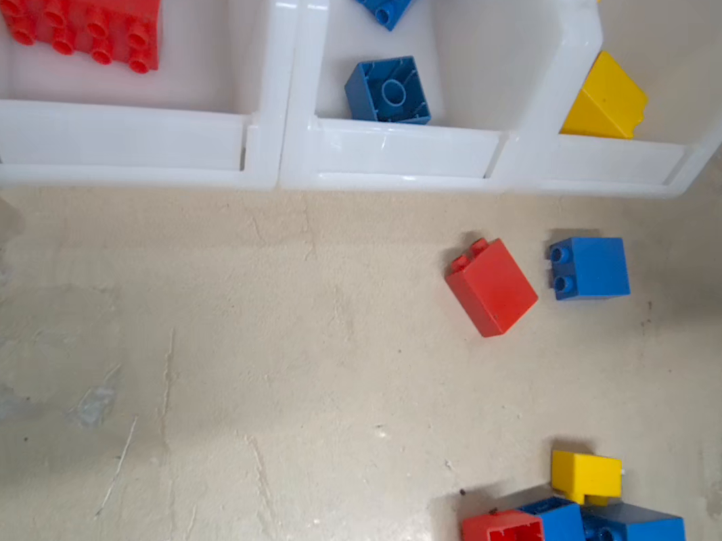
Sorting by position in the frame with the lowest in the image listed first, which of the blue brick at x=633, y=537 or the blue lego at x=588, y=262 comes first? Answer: the blue brick
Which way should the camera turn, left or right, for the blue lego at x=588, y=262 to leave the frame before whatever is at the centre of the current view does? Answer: left
